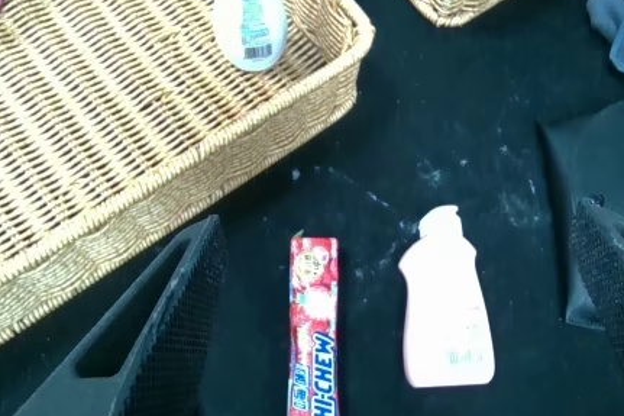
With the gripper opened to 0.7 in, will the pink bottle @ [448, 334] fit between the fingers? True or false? false
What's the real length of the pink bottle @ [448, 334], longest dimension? around 4.4 in
